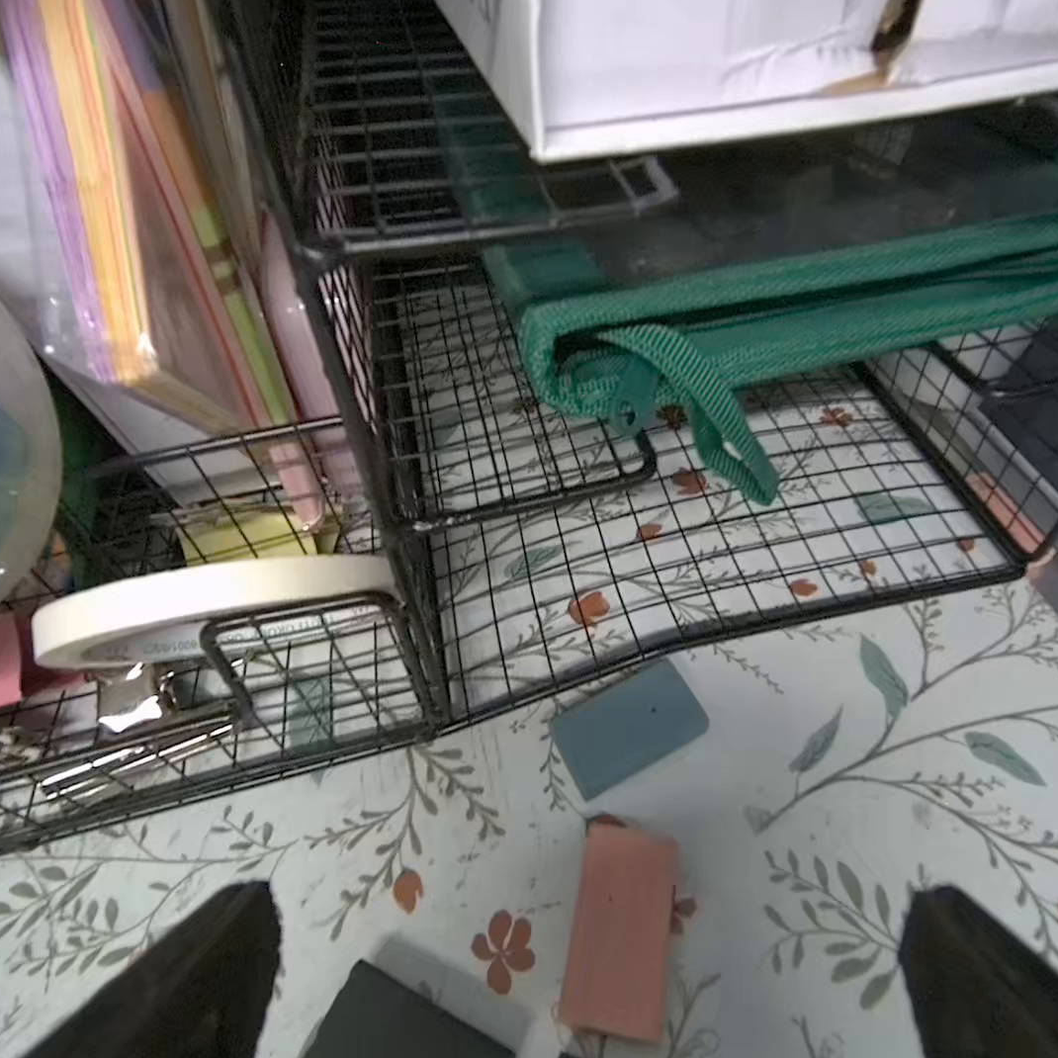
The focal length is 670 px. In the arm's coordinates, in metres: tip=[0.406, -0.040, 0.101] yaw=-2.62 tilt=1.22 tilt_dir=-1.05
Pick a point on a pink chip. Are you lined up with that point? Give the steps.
Pink chip: pixel (621, 946)
Where the gripper would land if it went straight down: (602, 1033)
Error right in the image ≈ 0.005 m
Error up in the image ≈ 0.017 m
Image right, in the arm's axes = (cos(yaw), sin(yaw)) = (cos(-2.62), sin(-2.62)) = (-0.867, -0.498)
Image up, in the arm's axes = (-sin(yaw), cos(yaw)) = (0.498, -0.867)
Move = error right * image right + error up * image up = 0.005 * (-0.867, -0.498) + 0.017 * (0.498, -0.867) = (0.004, -0.017) m
New position = tip + move = (0.406, -0.040) + (0.004, -0.017) = (0.410, -0.057) m
Distance to move = sqrt(0.004^2 + (-0.017)^2) = 0.017 m
Lined up (within 0.02 m)? 0.017 < 0.02, so yes
